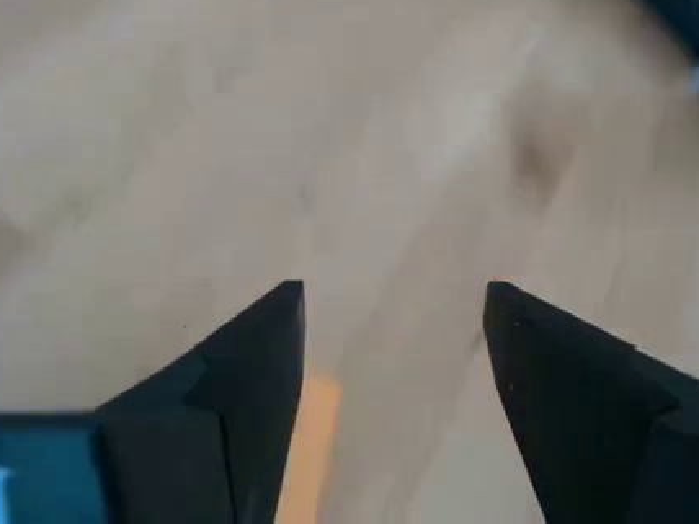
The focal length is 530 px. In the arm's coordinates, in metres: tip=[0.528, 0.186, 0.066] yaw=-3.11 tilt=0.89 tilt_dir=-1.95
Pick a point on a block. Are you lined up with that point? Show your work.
Block: pixel (316, 425)
Going straight down, the gripper lands at: (273, 369)
Offset right in the picture ≈ 0.015 m
Offset up in the picture ≈ -0.015 m
Picture right, in the arm's axes = (cos(yaw), sin(yaw)) = (cos(-3.11), sin(-3.11)) = (-1.000, -0.032)
Picture up, in the arm's axes = (-sin(yaw), cos(yaw)) = (0.032, -1.000)
Move = offset right × picture right + offset up × picture up = 0.015 × (-1.000, -0.032) + (-0.015) × (0.032, -1.000) = (-0.015, 0.015) m
Goal = tip + move = (0.528, 0.186) + (-0.015, 0.015) = (0.513, 0.201) m
Distance to move = √((-0.015)² + 0.015²) = 0.021 m
Lined up (within 0.02 m)? 0.021 ≥ 0.02, so no
